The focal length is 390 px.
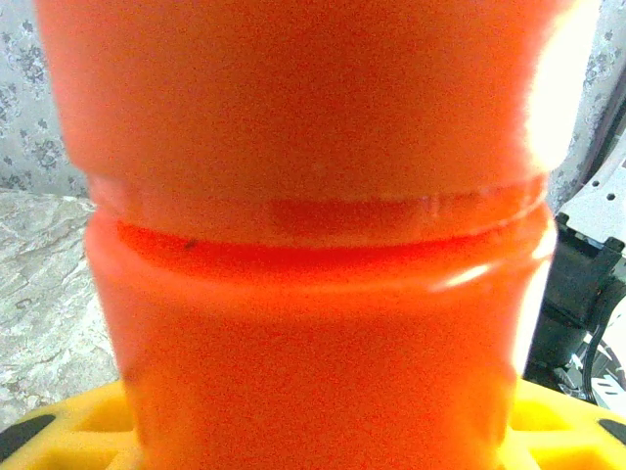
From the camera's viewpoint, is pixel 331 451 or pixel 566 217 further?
pixel 566 217

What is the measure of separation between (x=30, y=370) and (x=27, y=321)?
0.198 feet

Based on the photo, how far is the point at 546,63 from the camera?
0.046m

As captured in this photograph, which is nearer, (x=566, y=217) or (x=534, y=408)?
(x=534, y=408)

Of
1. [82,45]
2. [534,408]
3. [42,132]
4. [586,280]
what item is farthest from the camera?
[42,132]

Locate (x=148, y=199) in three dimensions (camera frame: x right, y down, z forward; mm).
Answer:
(-22, -5, 50)

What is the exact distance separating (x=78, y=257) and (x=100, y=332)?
13.3 centimetres

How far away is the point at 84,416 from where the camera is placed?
0.204 ft

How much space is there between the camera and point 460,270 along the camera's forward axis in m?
0.050

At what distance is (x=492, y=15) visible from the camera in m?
0.041

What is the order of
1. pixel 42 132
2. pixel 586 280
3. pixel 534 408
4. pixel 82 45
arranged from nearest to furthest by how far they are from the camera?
pixel 82 45 → pixel 534 408 → pixel 586 280 → pixel 42 132

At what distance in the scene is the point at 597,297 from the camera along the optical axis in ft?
1.059

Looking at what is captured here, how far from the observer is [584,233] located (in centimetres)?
32.9

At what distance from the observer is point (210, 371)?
1.95 inches

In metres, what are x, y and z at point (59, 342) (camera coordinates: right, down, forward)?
(-0.219, 0.090, 0.322)

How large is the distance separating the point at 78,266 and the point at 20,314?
82 millimetres

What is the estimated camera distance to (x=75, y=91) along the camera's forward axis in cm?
4.7

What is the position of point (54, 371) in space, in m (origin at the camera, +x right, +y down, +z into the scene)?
(-0.206, 0.106, 0.297)

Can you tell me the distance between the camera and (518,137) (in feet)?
0.162

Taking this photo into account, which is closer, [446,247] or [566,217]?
[446,247]

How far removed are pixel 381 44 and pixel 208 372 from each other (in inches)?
1.73
